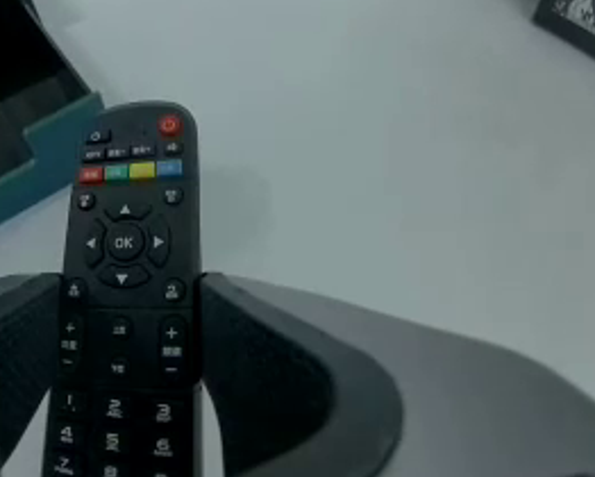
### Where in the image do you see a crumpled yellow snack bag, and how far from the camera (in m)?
No crumpled yellow snack bag in view, so I can't say.

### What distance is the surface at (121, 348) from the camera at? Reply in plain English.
Its depth is about 0.100 m.

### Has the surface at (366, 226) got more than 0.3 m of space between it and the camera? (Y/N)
N.

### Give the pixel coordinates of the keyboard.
I can't answer that: there isn't a keyboard in the photo.

